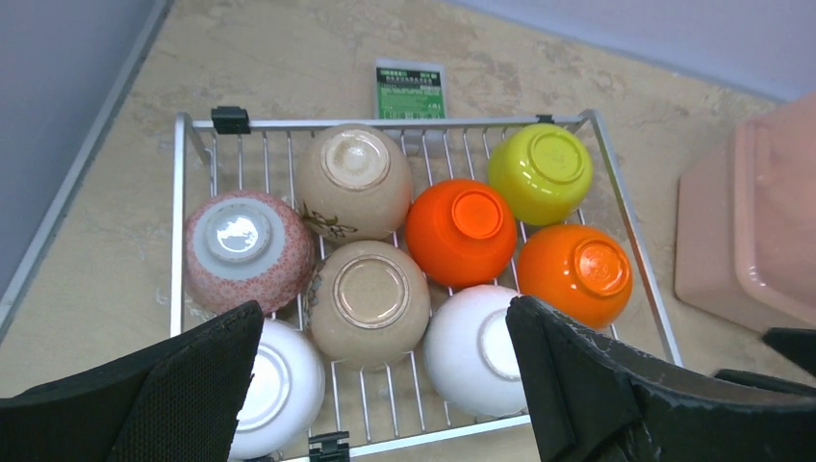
[request] Left or right of the claw is the pink-speckled bowl near [247, 238]?
[reply] I'm going with left.
[request] Left or right of the claw is the dish rack near [236, 148]?
[reply] I'm going with left.
[request] Find the depth of the pink-speckled bowl near [247, 238]. Roughly is fine.
[reply] Its depth is about 31 cm.
